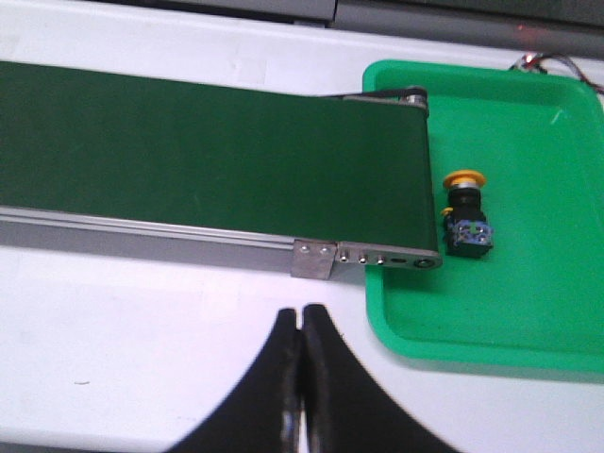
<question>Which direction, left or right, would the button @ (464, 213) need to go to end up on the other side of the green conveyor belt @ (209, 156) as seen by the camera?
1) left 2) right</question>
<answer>1</answer>
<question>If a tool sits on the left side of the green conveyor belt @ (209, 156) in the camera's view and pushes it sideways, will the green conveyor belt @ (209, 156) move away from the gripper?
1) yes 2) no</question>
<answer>2</answer>
